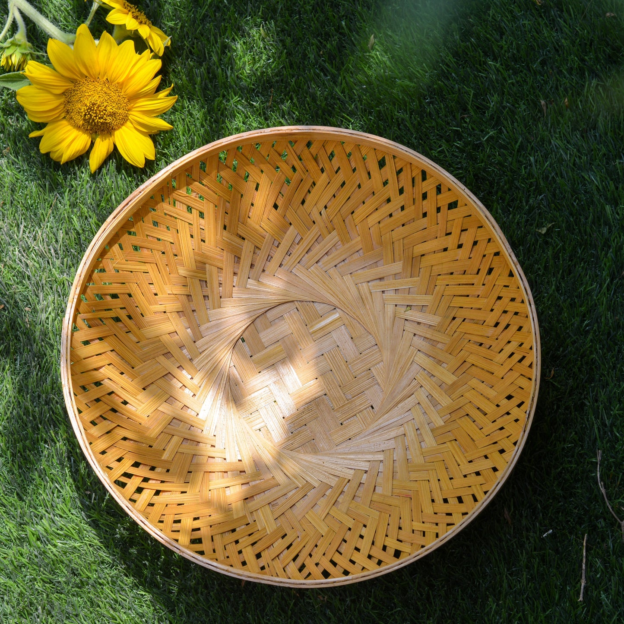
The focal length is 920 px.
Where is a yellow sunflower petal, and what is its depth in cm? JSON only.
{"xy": [85, 52], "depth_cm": 80.1}
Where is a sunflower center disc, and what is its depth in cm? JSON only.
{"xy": [96, 106], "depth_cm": 82.2}
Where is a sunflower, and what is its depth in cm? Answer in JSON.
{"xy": [95, 99], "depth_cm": 82.0}
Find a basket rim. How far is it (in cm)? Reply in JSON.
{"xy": [235, 140], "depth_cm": 77.0}
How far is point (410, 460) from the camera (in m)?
0.817
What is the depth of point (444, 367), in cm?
82.7
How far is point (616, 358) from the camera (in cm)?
80.1
